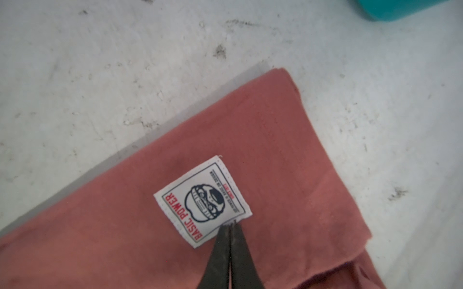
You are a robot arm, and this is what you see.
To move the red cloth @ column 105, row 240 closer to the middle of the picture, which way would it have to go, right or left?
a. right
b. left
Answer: a. right
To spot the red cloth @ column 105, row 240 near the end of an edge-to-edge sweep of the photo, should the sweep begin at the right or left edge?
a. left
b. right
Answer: b. right
